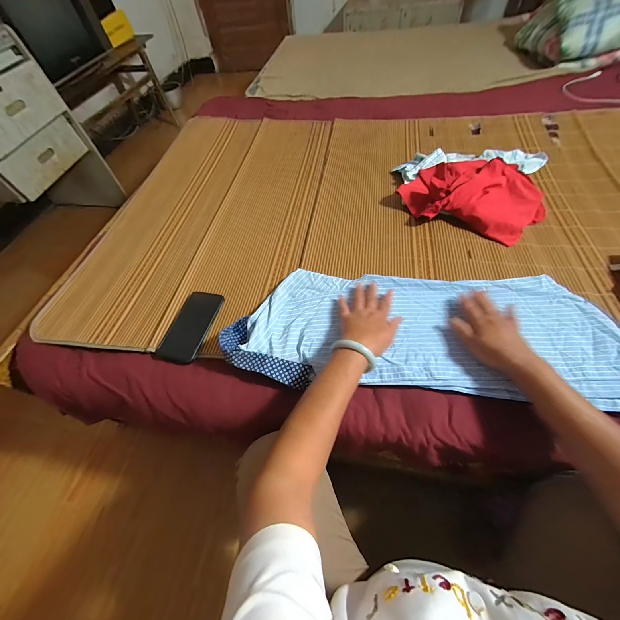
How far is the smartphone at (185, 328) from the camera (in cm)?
55.8
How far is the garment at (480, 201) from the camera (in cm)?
68.3
